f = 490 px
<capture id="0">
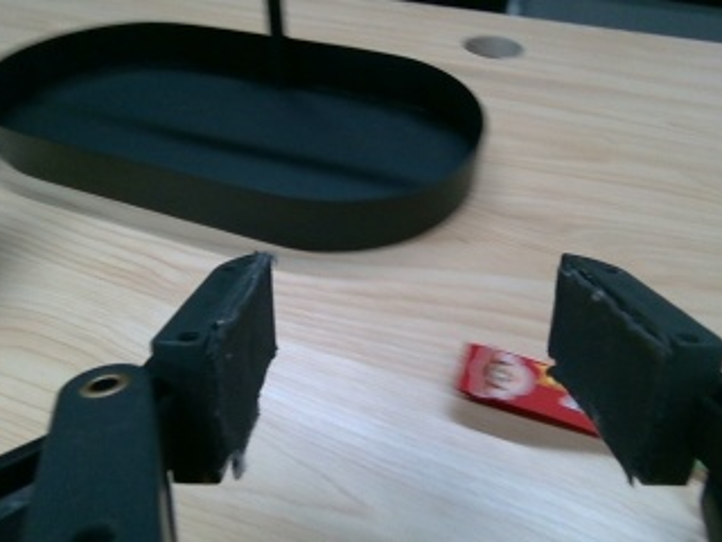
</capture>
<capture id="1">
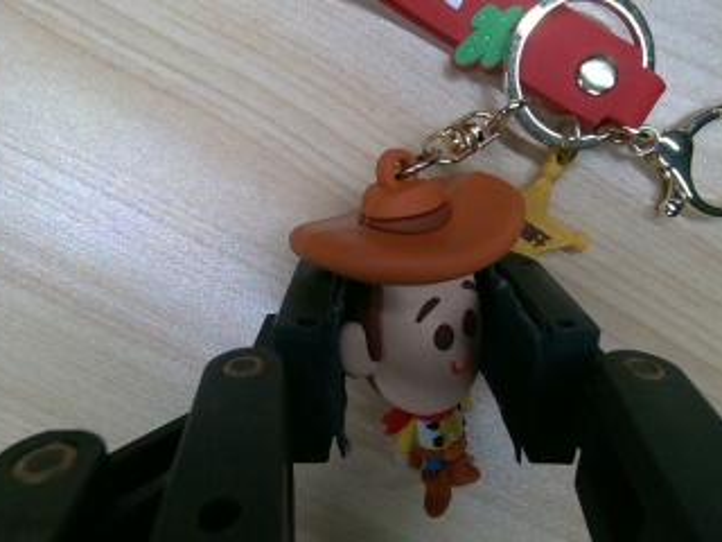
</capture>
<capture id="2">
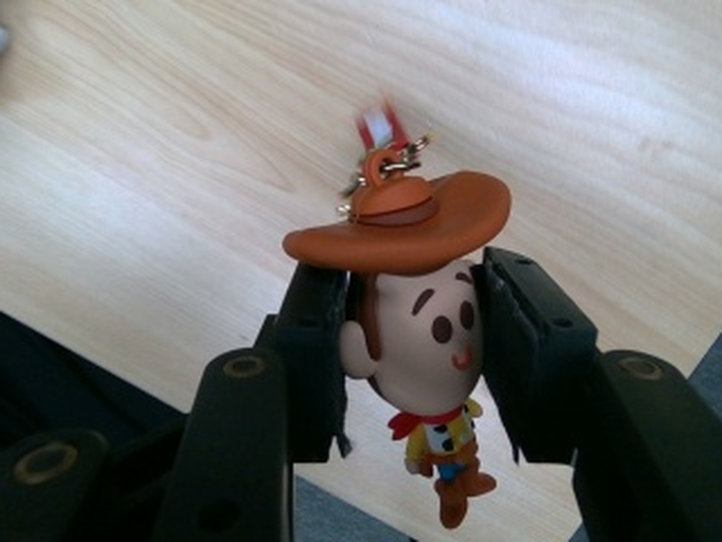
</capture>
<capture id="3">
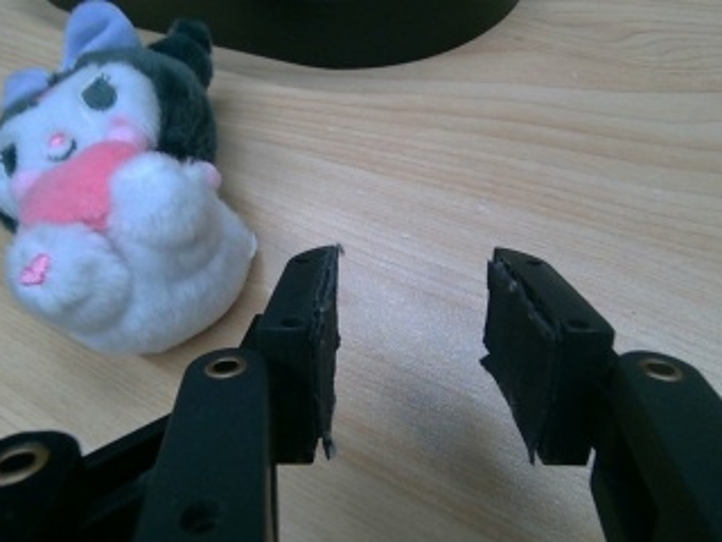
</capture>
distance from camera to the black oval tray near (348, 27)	19 cm.
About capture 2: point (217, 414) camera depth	6 cm.
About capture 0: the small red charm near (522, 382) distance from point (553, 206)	12 cm.
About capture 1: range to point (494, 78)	10 cm.
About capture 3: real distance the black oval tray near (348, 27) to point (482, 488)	17 cm.
